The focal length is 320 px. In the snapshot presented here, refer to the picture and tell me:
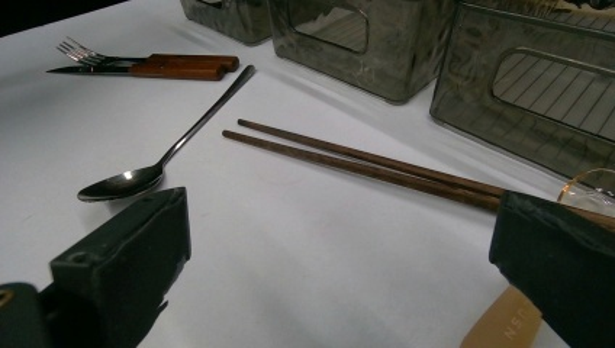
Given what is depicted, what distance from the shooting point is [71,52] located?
0.36 m

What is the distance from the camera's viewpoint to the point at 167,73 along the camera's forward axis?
29.6cm

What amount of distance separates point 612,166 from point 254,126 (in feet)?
0.68

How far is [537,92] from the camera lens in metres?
0.23

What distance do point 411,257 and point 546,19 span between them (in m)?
0.13

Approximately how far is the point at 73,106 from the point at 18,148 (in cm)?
5.7

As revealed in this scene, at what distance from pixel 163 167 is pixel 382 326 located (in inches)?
6.61

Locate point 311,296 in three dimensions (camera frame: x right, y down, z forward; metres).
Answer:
(0.002, 0.056, 0.143)

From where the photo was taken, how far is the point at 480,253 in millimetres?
149

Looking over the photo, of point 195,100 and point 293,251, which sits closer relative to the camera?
point 293,251

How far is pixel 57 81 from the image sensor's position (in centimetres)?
32.2

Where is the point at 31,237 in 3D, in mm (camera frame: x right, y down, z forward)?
(-162, 37, 184)

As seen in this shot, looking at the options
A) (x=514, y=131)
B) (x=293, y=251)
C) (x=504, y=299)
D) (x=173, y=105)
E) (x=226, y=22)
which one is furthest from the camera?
(x=226, y=22)

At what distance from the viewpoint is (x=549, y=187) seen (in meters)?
0.17

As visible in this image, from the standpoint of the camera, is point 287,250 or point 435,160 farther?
point 435,160

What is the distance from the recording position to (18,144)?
9.92 inches

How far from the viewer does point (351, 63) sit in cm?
24.4

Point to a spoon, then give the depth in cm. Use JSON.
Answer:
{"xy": [145, 177], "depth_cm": 19.7}
